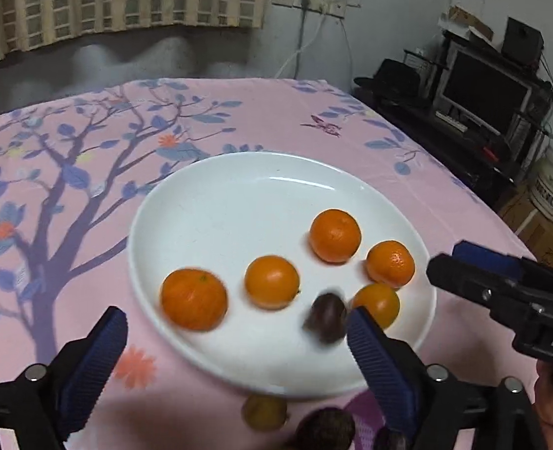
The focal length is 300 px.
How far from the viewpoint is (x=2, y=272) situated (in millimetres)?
178

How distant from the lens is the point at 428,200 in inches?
14.57

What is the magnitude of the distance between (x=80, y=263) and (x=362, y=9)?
1368mm

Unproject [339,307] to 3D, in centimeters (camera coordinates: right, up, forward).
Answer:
(4.2, -5.3, 18.9)

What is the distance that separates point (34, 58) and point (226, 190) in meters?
0.872

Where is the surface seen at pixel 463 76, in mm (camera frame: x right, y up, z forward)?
(927, 701, 1135)

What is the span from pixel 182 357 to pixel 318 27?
1.229m

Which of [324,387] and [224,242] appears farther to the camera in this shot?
[224,242]

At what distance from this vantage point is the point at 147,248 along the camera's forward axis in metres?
0.213

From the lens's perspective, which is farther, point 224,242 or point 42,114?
point 42,114

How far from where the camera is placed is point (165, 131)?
1.242ft

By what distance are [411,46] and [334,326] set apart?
153.4cm

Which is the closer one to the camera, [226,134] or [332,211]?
[332,211]

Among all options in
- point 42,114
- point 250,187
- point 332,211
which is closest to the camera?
point 332,211

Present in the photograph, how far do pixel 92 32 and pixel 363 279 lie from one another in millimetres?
939

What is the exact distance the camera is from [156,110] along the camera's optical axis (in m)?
0.420

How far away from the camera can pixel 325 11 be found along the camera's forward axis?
979mm

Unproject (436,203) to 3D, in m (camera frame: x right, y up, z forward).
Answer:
(0.218, 0.029, 0.369)

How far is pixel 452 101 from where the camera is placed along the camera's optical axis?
1.234 m

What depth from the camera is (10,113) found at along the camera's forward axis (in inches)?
14.66

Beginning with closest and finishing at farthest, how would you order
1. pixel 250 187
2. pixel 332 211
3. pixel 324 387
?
pixel 324 387
pixel 332 211
pixel 250 187

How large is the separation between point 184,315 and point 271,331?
2.59 inches

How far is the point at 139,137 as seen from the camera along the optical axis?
356 mm
